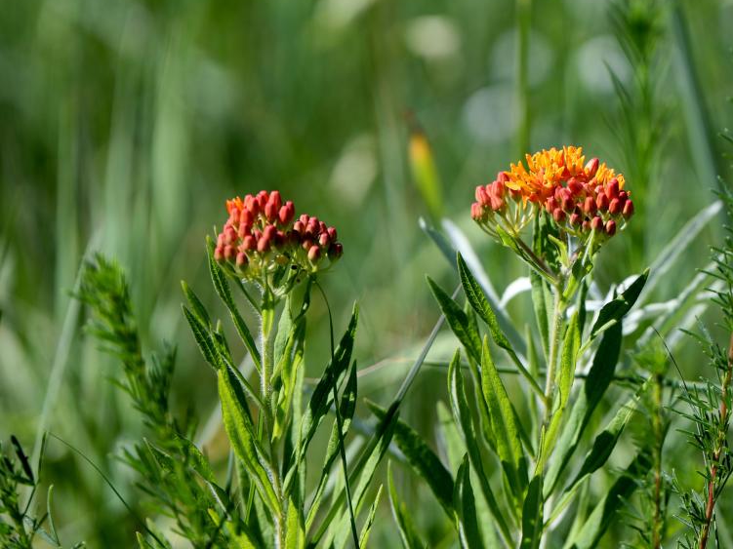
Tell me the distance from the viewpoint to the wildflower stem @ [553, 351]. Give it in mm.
It's roughly 482 mm from the lens.
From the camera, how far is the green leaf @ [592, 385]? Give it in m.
The camera is 0.493 m from the green leaf @ [592, 385].
